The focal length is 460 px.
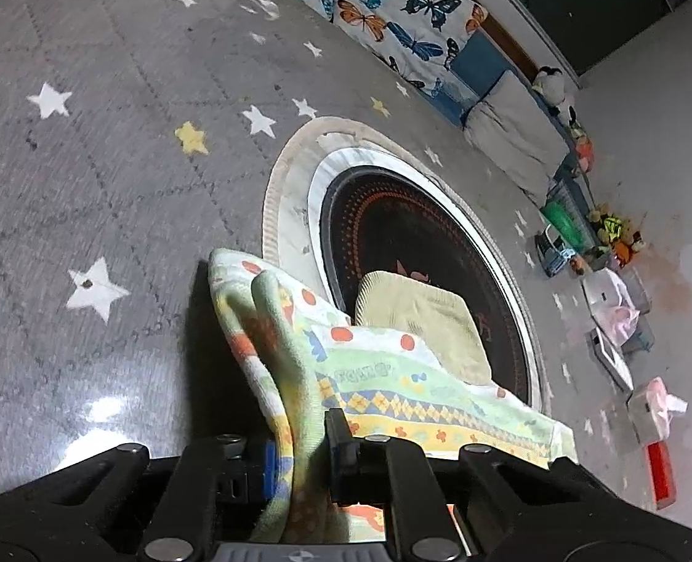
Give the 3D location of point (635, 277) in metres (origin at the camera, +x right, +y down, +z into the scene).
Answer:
(1.284, -0.032, 1.732)

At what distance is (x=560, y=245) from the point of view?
0.579m

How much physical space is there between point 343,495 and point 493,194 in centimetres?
50.7

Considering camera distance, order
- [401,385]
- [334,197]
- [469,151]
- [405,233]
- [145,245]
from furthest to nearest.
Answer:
[469,151] > [405,233] > [334,197] > [401,385] > [145,245]

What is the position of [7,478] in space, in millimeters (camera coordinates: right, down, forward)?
(-96, 56, 95)

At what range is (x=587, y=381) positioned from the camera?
497 millimetres

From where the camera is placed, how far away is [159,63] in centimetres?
23.3

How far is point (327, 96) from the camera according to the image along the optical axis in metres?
0.357

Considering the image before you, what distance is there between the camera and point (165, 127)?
0.692 ft

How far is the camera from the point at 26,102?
157mm

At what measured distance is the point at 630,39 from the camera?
2.446 m

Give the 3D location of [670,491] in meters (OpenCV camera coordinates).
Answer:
(1.217, 0.734, 1.230)

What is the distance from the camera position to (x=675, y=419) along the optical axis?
5.013ft

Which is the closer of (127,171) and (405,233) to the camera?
(127,171)

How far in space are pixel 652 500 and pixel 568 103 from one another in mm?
2186

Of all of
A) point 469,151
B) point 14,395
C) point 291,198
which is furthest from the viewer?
point 469,151

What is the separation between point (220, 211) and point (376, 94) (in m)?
0.291

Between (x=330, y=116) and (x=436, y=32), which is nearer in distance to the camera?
(x=330, y=116)

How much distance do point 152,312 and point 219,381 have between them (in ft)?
0.120

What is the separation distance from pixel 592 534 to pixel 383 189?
1.019 feet

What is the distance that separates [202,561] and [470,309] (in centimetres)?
32.2

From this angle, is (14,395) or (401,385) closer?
(14,395)

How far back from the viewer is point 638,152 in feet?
7.175
